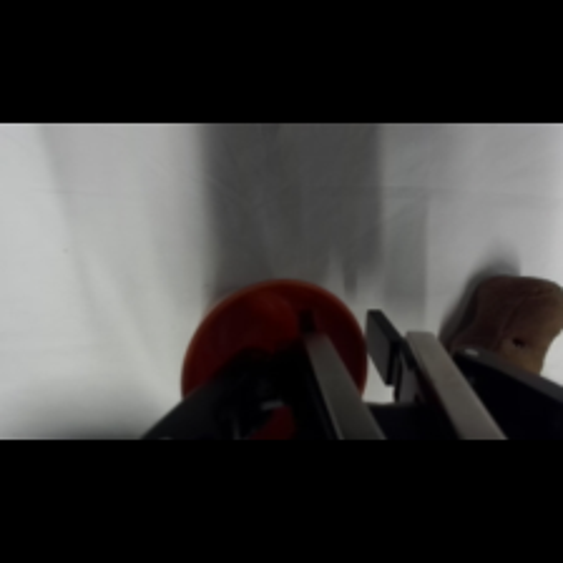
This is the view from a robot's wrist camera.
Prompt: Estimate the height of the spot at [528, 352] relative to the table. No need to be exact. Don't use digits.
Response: forty-four millimetres

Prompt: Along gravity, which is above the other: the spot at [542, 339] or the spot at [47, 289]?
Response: the spot at [542, 339]

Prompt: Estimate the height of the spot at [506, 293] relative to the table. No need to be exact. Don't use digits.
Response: twenty-seven millimetres

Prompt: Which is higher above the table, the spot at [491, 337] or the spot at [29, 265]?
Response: the spot at [491, 337]

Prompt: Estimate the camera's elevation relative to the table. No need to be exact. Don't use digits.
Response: one hundred ninety-four millimetres

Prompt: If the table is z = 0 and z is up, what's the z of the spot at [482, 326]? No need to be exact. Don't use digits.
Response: twenty-five millimetres

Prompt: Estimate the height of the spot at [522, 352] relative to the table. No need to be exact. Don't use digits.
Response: forty-three millimetres

